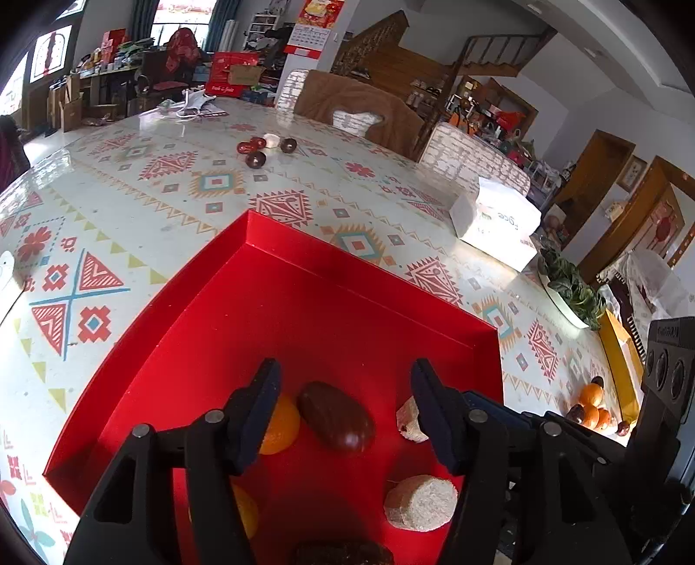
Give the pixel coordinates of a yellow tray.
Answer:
[621,352]

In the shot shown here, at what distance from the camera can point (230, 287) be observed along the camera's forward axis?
183 millimetres

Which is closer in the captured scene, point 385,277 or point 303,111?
point 385,277

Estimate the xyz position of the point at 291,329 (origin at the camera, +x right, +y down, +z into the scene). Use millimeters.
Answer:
(-38, 25, 180)

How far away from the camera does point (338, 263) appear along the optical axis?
0.206m

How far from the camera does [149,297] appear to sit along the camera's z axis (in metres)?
0.155

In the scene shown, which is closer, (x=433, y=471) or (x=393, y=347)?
(x=433, y=471)

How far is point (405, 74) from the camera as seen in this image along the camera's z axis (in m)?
2.741

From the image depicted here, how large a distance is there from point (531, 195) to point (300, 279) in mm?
4155

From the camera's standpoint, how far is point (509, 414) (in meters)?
0.124

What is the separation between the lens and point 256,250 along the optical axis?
0.215m

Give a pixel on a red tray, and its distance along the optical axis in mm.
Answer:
[303,278], 212 mm

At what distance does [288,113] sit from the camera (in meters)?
0.564

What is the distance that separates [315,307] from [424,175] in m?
0.467

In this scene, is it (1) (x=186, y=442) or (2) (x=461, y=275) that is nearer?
(1) (x=186, y=442)

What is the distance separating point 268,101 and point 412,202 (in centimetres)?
234.2

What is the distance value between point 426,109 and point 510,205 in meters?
3.055

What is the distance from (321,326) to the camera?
0.190m

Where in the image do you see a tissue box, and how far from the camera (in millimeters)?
[500,230], 338 millimeters

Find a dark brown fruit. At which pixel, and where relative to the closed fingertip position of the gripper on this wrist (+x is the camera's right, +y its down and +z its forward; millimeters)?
(336, 415), offset (-5, 28, -4)

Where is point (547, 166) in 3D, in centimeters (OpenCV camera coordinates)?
(285.9, -179.7, 267.7)
